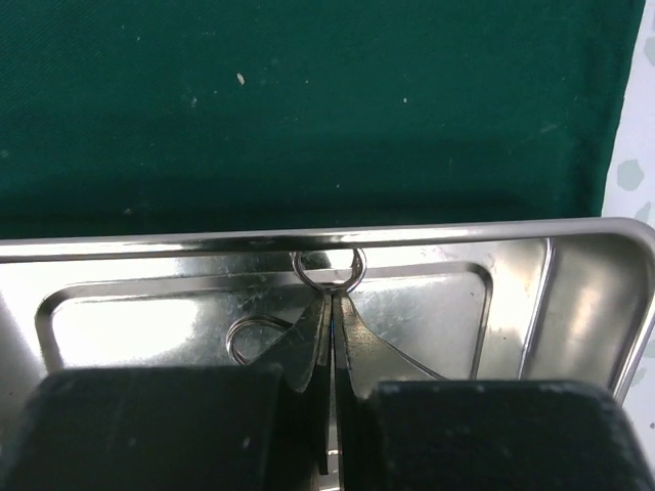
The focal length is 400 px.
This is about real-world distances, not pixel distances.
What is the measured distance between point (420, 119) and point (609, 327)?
105mm

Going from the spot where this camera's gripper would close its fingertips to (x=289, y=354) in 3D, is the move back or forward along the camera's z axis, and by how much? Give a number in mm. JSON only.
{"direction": "back", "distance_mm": 63}

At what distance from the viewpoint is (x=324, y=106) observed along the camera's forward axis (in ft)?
0.429

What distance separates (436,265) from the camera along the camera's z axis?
162mm

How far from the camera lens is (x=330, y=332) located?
106 mm

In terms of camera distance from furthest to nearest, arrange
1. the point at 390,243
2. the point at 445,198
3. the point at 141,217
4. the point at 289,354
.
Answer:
the point at 445,198, the point at 141,217, the point at 390,243, the point at 289,354

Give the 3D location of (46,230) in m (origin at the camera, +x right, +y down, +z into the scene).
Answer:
(-0.092, -0.007, 0.126)

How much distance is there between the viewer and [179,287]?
0.142 meters

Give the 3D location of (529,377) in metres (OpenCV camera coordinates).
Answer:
(0.016, 0.011, 0.033)

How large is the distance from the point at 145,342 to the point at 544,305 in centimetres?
16.7

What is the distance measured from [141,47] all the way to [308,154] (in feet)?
0.188

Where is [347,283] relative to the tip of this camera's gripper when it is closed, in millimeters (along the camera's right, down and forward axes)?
(6, -6, 7)

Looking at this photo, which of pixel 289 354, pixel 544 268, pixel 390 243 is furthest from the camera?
pixel 544 268

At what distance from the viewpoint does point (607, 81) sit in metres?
0.145

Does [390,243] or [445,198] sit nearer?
[390,243]

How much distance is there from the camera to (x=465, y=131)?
14.4cm

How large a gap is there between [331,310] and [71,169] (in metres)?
0.090

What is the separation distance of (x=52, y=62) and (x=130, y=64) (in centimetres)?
2.0

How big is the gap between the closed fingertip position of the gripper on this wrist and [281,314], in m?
0.021

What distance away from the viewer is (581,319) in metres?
0.163

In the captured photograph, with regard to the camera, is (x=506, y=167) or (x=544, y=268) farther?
(x=544, y=268)

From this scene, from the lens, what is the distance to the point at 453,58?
0.439 ft

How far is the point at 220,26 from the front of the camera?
0.382 feet

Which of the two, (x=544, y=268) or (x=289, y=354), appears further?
(x=544, y=268)

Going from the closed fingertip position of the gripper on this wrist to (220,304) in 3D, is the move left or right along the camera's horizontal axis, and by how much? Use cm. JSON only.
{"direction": "left", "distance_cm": 4.1}

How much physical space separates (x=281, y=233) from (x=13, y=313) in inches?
4.07

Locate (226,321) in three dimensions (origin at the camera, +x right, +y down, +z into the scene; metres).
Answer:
(-0.041, 0.026, 0.151)
